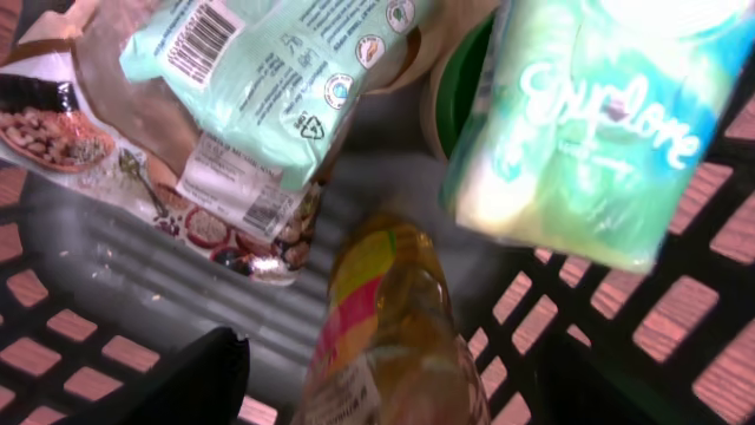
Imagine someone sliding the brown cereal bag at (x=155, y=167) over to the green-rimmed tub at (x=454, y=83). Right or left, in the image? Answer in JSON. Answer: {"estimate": "right"}
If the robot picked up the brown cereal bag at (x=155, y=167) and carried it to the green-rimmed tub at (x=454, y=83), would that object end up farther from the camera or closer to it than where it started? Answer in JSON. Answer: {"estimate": "closer"}
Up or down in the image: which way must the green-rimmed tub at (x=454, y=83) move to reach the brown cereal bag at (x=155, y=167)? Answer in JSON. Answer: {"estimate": "down"}
